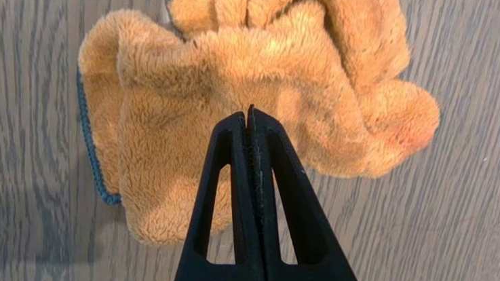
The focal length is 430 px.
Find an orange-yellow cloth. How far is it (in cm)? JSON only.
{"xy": [250, 66], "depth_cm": 17.6}
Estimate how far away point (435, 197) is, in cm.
25.8
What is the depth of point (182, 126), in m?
0.201
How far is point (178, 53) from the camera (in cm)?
17.3
